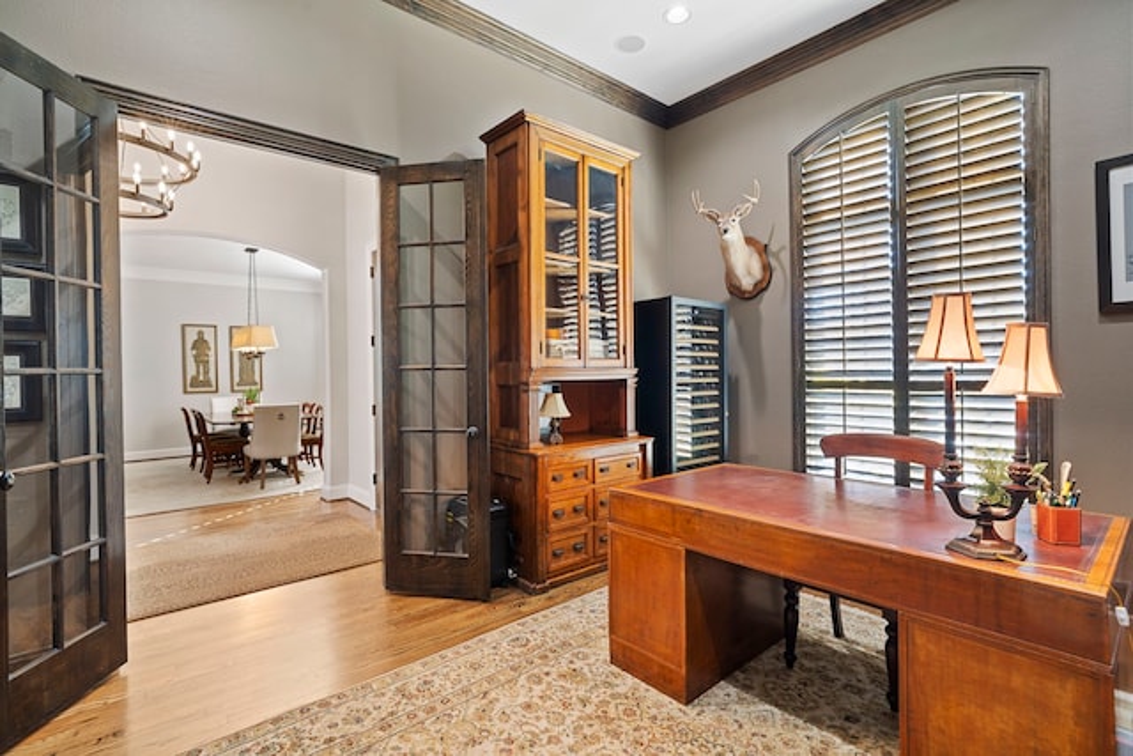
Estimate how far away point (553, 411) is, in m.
3.281
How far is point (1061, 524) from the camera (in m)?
1.487
